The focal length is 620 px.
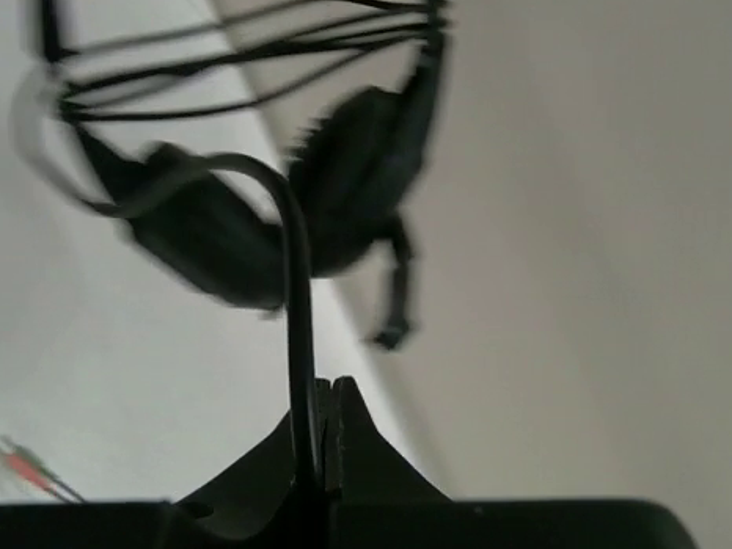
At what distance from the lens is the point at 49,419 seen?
449mm

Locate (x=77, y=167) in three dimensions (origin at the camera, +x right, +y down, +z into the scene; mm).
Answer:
(-245, -91, 526)

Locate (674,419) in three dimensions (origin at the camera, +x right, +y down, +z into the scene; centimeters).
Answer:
(25.9, 12.2, 51.6)

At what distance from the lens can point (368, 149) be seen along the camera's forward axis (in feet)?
0.860

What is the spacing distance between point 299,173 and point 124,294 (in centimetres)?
30.9

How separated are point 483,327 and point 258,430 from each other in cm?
23.5

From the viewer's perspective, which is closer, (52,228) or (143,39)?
(52,228)

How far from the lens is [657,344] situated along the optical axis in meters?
0.505

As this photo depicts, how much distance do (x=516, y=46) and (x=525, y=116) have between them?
0.055 metres

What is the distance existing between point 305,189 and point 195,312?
329mm

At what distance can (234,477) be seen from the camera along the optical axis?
0.085 m

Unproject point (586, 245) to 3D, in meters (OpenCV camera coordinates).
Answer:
(0.181, -0.023, 0.514)

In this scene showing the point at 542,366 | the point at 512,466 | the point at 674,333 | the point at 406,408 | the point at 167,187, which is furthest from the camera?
the point at 406,408

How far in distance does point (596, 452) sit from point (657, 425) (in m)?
0.066

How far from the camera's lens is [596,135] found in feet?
1.587

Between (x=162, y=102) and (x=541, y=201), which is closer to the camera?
(x=541, y=201)

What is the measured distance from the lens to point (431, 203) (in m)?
0.590

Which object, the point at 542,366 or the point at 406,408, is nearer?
the point at 542,366

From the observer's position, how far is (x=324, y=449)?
96 millimetres

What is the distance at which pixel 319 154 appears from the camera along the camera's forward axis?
26.9 cm

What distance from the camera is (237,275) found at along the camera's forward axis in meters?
0.269

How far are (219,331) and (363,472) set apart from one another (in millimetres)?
510

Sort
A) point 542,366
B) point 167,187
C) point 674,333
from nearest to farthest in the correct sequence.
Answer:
point 167,187 → point 674,333 → point 542,366
